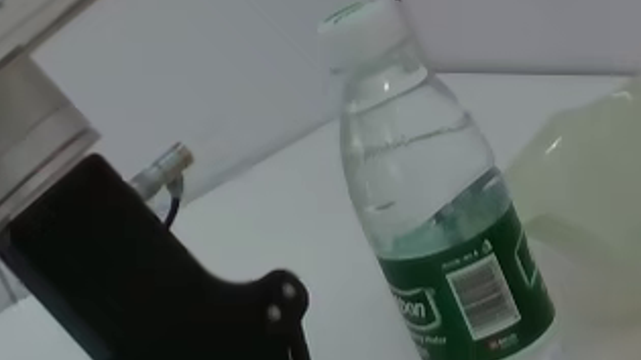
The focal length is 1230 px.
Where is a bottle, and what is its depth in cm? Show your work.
Location: (434, 204)
Endpoints: (366, 237), (504, 181)
Size in the image = √((504 − 366)² + (237 − 181)²) = 149 px
Actual size ≈ 5.9 cm
Depth = focal length × actual size ÷ size in the image = 1230 × 5.9 ÷ 149 = 48.7 cm
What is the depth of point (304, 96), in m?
1.04
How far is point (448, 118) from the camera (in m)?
0.48
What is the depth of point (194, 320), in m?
0.41
